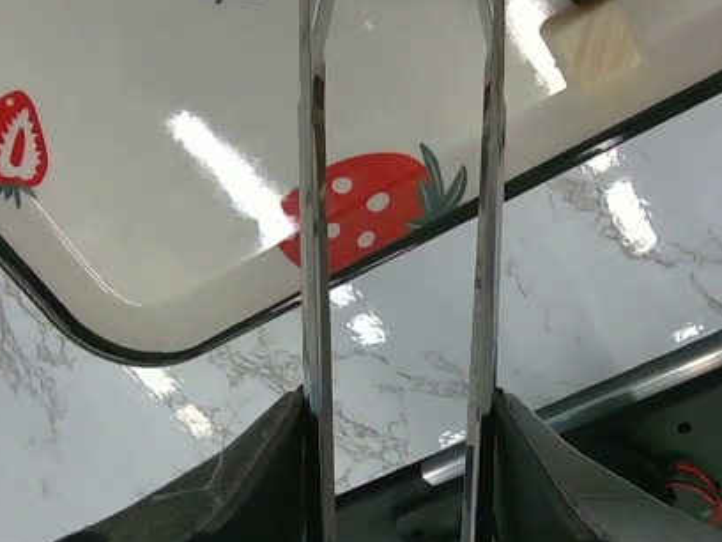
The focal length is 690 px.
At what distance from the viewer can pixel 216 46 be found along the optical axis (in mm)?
255

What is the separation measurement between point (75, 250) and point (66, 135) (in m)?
0.049

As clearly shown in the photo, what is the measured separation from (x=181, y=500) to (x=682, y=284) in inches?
9.79

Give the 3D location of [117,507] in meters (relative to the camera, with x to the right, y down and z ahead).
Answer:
(-0.130, 0.127, 0.372)

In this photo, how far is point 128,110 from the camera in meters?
0.269

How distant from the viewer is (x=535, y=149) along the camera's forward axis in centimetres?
25.4

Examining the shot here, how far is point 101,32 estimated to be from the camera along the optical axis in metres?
0.257

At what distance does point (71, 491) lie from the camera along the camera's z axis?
369mm

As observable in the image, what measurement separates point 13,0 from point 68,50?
0.023 meters

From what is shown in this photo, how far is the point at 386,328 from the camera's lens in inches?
11.98

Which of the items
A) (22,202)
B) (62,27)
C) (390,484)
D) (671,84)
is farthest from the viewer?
(390,484)

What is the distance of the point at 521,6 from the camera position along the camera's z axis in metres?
0.237

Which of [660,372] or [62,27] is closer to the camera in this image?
[62,27]

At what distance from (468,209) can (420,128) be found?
35mm

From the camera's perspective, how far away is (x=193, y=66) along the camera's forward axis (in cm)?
25.9

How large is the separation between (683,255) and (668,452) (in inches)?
3.85

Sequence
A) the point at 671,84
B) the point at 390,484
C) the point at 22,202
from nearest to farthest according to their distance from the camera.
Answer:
the point at 671,84 < the point at 22,202 < the point at 390,484

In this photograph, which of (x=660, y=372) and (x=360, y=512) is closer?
(x=660, y=372)

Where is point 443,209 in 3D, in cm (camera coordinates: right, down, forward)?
(3.2, -2.3, 26.4)

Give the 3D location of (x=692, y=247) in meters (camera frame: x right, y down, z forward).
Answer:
(0.134, -0.010, 0.272)

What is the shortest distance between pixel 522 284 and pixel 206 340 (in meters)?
0.136

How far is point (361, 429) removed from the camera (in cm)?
33.2

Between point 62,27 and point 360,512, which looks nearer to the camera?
point 62,27
